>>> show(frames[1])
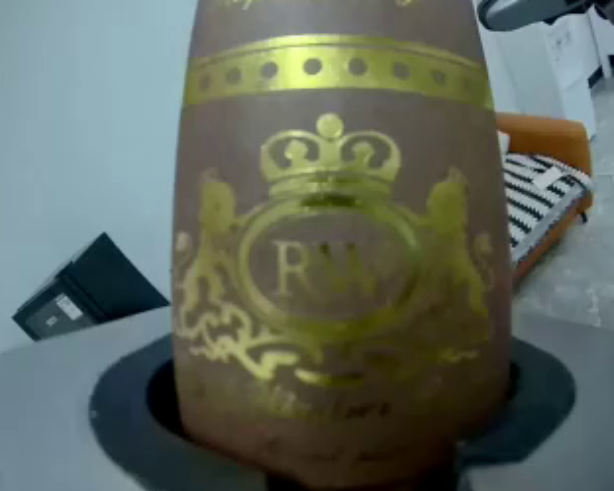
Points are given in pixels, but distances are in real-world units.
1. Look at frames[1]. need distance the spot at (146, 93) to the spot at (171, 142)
226 mm
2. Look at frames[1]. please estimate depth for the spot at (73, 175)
1109 mm
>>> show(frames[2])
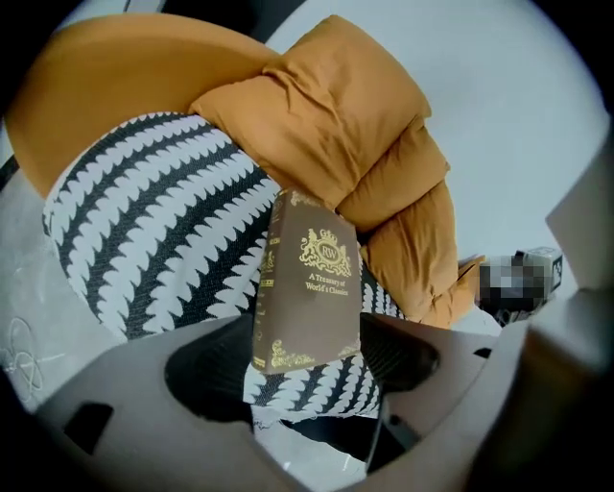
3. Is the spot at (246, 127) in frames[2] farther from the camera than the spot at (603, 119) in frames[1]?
no
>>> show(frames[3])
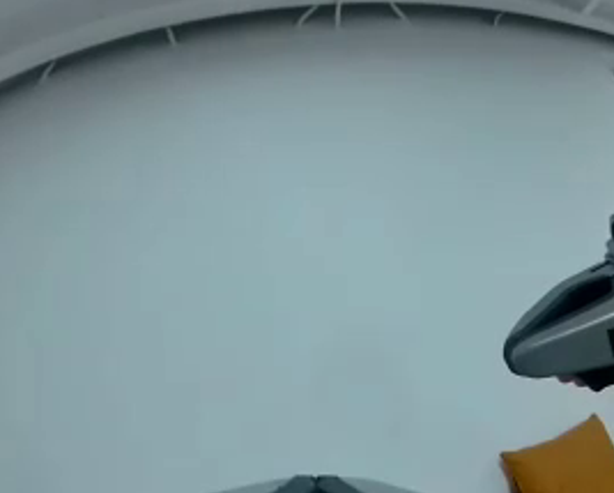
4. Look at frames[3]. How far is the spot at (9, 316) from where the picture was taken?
878 mm
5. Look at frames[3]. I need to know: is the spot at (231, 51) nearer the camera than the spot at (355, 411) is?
no
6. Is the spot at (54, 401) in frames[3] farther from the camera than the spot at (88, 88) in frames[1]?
no
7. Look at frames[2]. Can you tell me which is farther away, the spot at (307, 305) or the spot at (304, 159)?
the spot at (304, 159)
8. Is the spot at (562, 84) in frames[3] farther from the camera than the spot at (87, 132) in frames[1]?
yes
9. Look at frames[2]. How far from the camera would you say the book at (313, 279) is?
172 mm
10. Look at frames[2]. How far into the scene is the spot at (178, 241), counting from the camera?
126 mm
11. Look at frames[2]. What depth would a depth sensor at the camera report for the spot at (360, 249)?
385 mm
